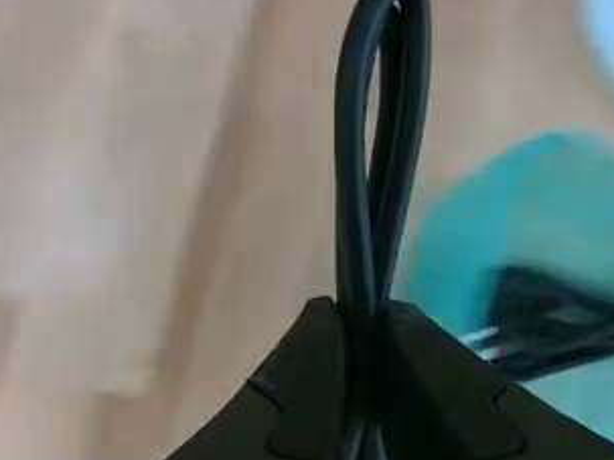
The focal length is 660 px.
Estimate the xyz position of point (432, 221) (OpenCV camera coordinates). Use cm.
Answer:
(4.4, -0.3, 23.3)

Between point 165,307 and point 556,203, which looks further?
point 556,203

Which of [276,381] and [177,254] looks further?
[177,254]

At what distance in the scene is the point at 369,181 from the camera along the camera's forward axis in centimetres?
10.7

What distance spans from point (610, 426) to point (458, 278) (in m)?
0.087

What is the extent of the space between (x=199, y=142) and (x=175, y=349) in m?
0.067

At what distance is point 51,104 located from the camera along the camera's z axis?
203 mm

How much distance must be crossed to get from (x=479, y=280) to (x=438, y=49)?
0.083 meters

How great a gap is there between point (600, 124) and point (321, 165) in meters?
0.113

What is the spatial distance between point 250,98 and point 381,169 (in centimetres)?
12.1

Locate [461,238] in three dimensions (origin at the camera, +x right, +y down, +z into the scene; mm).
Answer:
(55, 3, 235)

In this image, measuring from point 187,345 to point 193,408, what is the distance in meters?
0.020

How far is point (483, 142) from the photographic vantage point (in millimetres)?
239

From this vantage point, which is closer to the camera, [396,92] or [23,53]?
[396,92]

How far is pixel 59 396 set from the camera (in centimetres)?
20.2

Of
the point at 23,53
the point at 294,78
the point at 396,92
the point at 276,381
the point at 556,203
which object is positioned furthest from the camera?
the point at 556,203

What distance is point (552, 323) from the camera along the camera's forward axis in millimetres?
224

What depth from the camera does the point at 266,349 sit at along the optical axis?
21.8cm

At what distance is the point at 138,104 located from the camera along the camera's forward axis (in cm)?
20.9

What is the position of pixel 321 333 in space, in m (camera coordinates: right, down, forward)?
(0.002, 0.014, 0.091)

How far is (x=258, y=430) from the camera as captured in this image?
2.55 inches

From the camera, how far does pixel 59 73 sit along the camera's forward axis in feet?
0.669

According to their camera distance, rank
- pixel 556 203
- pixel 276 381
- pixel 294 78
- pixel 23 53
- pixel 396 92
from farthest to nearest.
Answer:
pixel 556 203 > pixel 294 78 > pixel 23 53 > pixel 396 92 > pixel 276 381
